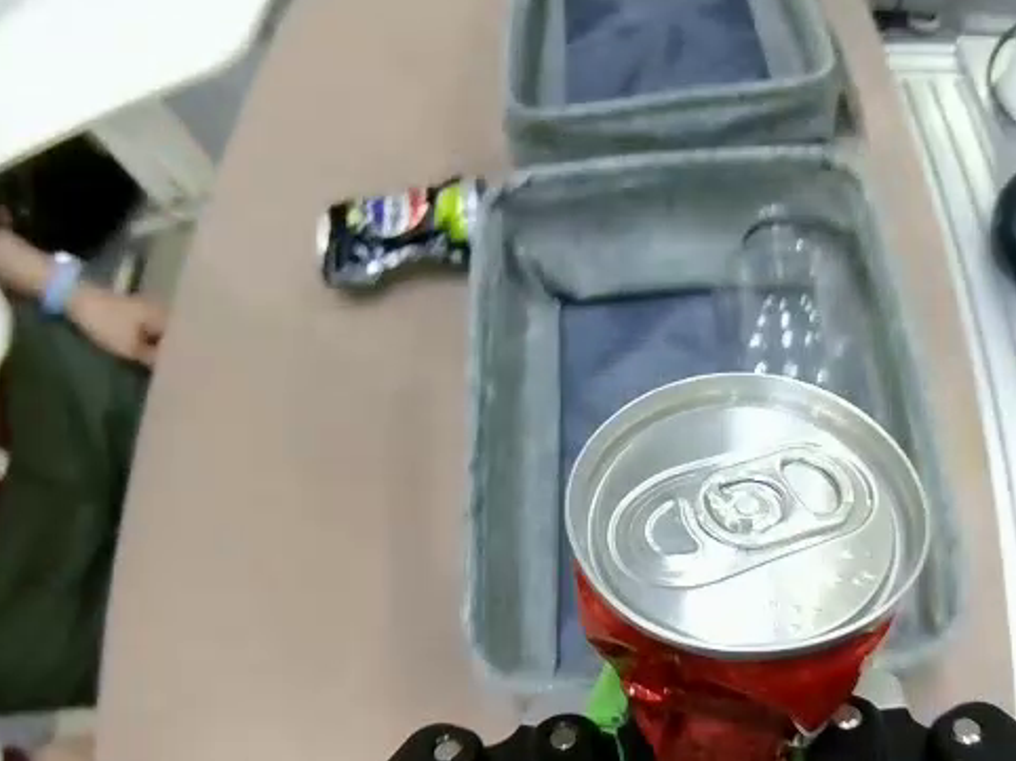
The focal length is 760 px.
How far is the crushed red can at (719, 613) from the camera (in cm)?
10.6
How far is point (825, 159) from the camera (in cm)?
40.1
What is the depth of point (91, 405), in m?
0.560
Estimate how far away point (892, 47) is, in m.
0.720
